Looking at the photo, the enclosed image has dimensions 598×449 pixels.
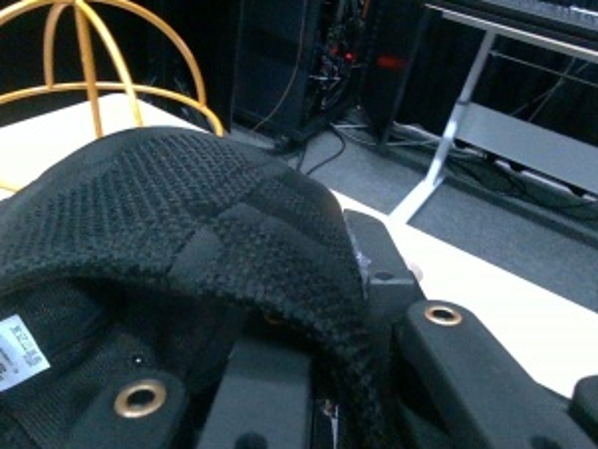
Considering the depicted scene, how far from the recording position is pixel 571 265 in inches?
63.22

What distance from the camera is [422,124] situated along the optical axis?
7.173ft

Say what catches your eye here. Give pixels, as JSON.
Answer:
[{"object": "white label", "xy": [0, 360]}]

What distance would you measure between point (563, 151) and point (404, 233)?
4.316 ft

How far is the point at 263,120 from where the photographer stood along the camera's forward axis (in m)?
1.805

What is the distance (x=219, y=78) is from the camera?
60.25 inches

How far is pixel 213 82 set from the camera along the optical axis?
61.33 inches

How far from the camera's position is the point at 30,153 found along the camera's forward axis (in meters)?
0.553

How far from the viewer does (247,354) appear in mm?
65

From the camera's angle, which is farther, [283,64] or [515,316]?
[283,64]

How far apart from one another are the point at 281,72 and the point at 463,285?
1.345m

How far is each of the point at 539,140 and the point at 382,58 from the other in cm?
71.3

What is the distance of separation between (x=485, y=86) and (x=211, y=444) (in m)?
1.896

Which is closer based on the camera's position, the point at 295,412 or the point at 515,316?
the point at 295,412

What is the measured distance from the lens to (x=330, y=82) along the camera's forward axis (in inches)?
76.08

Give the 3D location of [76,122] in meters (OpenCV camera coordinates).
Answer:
(-0.331, -0.152, 0.636)

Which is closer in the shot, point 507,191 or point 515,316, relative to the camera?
point 515,316

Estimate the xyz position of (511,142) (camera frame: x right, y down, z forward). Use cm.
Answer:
(79.4, -30.8, 162.1)
